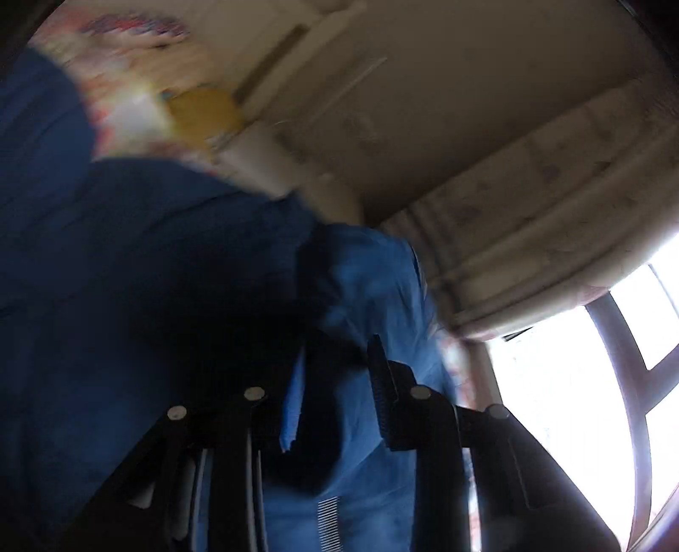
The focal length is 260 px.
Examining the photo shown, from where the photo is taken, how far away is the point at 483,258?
0.679m

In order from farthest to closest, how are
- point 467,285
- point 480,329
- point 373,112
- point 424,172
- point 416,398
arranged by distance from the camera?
point 424,172, point 373,112, point 467,285, point 480,329, point 416,398

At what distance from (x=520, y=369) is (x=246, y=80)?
1521 mm

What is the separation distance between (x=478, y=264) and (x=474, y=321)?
208mm

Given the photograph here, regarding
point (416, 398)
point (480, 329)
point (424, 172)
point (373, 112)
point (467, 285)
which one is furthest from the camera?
point (424, 172)

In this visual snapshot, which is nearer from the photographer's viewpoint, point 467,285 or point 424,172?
point 467,285

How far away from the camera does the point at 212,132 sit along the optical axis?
1.843 feet

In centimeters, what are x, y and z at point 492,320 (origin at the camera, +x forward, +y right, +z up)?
(53.6, 36.4, -9.5)

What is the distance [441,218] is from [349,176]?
41.8 centimetres

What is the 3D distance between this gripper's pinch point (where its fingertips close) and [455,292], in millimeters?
675

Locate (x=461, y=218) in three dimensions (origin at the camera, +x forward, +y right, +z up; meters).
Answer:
(0.796, 0.413, 0.206)

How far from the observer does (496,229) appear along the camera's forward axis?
2.332ft

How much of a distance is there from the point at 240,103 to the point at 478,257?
0.951m

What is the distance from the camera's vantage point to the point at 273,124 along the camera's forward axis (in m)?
0.821

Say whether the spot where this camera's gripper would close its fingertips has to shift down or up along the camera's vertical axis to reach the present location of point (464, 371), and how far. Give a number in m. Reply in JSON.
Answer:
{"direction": "down", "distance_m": 0.183}

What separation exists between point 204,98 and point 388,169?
0.749 metres

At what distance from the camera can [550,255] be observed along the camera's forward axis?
20.55 inches

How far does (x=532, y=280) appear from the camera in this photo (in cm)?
49.1

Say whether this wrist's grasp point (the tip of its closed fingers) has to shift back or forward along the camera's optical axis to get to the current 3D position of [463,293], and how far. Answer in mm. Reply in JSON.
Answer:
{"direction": "forward", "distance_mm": 563}

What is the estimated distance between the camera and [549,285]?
458 millimetres

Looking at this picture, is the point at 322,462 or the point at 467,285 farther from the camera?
the point at 467,285

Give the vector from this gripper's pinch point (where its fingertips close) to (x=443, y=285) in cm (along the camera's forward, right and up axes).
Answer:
(61.8, 31.6, 1.7)

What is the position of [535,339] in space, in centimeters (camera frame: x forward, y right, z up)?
(84.4, 81.9, -24.8)

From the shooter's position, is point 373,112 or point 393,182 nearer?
point 373,112

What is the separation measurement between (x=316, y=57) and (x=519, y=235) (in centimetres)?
85.6

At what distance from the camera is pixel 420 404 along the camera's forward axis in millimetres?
67

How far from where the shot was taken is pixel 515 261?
23.72 inches
